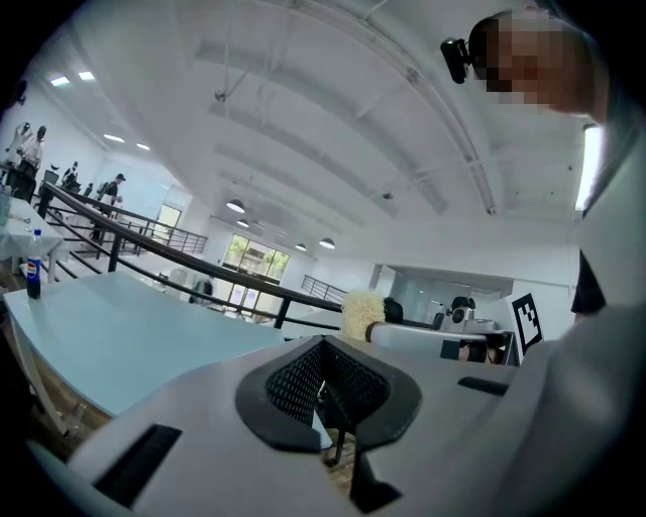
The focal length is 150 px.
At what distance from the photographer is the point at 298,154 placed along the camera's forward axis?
129.60 inches

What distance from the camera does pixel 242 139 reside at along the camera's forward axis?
3061 millimetres

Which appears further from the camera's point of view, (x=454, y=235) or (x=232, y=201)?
(x=232, y=201)

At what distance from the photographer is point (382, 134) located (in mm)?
2064

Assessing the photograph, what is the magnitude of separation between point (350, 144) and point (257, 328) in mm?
3366

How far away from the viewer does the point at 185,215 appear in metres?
4.189

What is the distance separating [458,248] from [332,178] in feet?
11.380

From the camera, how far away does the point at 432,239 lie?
324.9 cm

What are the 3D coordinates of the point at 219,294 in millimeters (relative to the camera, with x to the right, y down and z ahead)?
(-5345, 1818, 7092)

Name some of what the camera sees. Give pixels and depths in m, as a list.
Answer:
- scrubber [360,315]: 0.136 m

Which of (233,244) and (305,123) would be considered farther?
(233,244)

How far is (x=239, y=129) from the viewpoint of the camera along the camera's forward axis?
2.745 metres

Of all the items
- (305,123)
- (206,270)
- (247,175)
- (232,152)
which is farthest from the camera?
(247,175)

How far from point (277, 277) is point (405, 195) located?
6.529 meters

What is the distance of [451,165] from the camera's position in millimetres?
1917

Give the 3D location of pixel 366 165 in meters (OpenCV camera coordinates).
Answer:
(0.998, -2.071, 2.948)

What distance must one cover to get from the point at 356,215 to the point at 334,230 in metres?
1.663

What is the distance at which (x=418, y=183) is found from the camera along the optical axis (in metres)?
2.655
